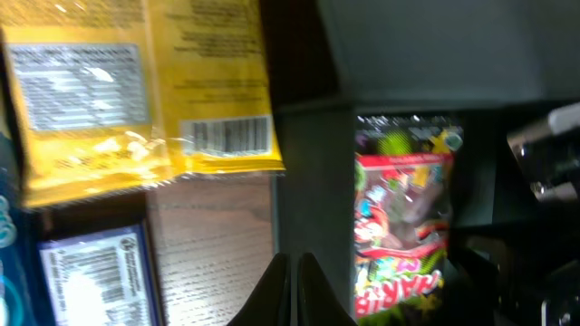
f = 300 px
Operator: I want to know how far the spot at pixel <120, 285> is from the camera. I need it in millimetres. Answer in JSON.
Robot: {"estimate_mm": 130}
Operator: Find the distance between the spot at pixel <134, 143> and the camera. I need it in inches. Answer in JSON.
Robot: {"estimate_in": 4.9}
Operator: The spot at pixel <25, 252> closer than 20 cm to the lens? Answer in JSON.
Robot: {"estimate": true}
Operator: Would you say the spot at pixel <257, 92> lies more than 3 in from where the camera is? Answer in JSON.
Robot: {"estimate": true}
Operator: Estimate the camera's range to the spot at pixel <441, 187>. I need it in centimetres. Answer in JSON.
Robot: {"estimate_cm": 20.0}
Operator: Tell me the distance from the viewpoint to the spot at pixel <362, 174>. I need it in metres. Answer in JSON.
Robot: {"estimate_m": 0.175}
